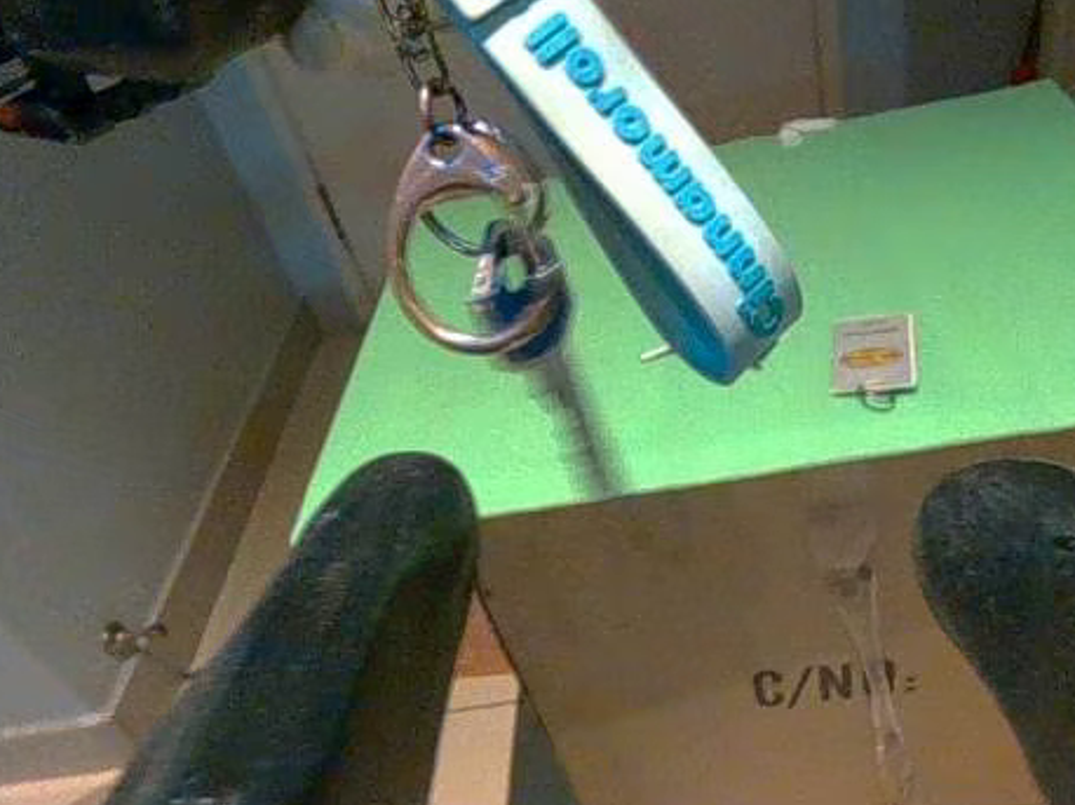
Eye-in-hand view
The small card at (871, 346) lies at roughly 59.5 cm from the camera.
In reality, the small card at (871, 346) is 4.8 cm wide.
